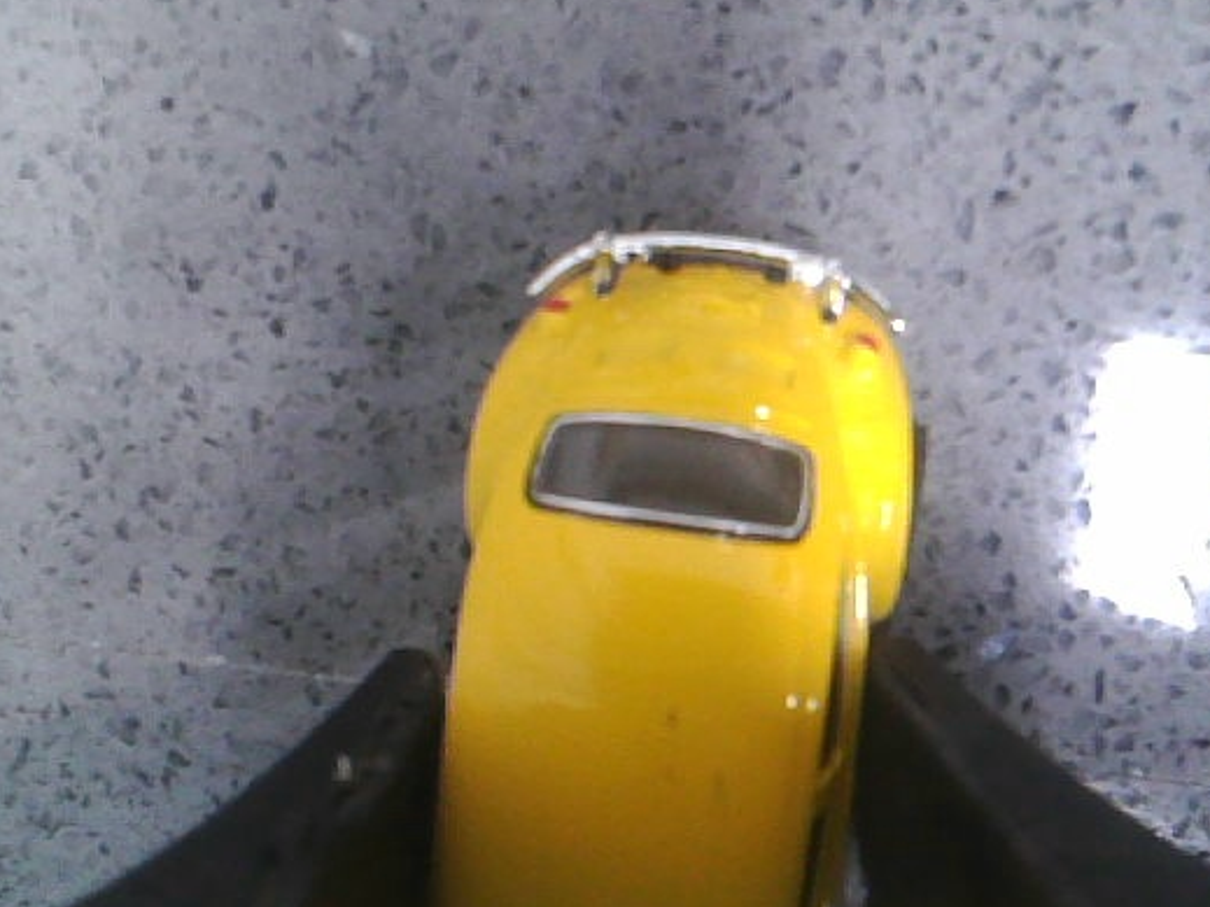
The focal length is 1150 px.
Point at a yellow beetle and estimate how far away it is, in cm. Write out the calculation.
Location: (691, 458)
Edges: (461, 638), (862, 682)
Apparent span = sqrt((862 - 461)^2 + (682 - 638)^2) = 403 px
True span: about 3.5 cm
Depth = focal length * true span / apparent span = 1150 * 3.5 / 403 = 10.0 cm
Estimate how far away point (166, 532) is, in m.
0.148
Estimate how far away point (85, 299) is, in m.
0.146
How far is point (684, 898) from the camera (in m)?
0.092
